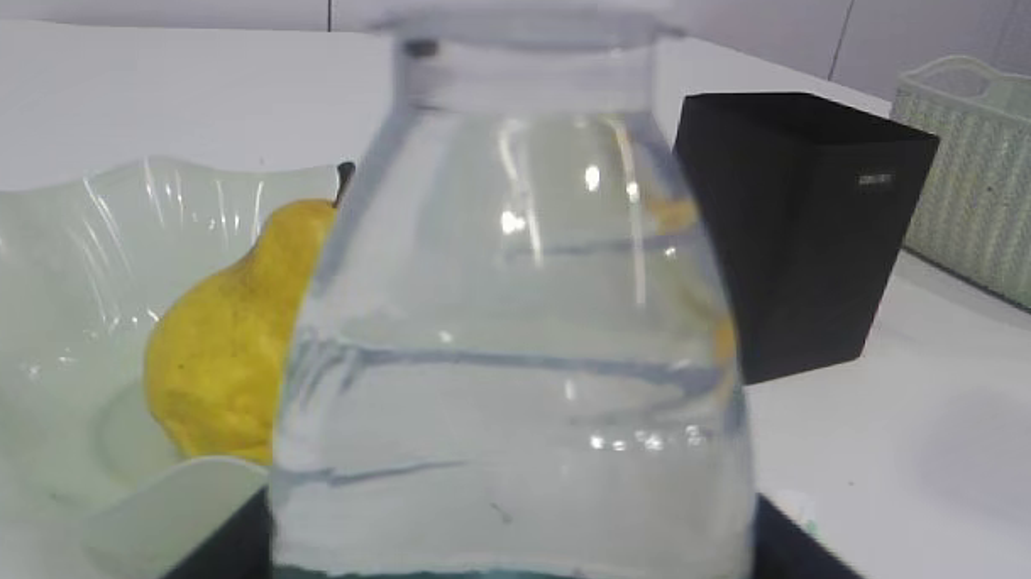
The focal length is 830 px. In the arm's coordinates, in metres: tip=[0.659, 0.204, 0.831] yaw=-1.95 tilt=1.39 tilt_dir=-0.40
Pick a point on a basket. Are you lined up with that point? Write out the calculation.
Basket: pixel (972, 217)
Where the gripper would land, going straight down: below the picture
Error right in the picture ≈ 0.270 m
Error up in the picture ≈ 0.341 m
Picture right, in the arm's axes = (cos(yaw), sin(yaw)) = (cos(-1.95), sin(-1.95)) = (-0.370, -0.929)
Picture up, in the arm's axes = (-sin(yaw), cos(yaw)) = (0.929, -0.370)
Move = error right × picture right + error up × picture up = 0.270 × (-0.370, -0.929) + 0.341 × (0.929, -0.370) = (0.217, -0.377) m
Goal = tip + move = (0.659, 0.204) + (0.217, -0.377) = (0.876, -0.173) m
Length of the move = √(0.217² + (-0.377)²) = 0.435 m
Lined up (within 0.02 m)? 0.435 ≥ 0.02, so no
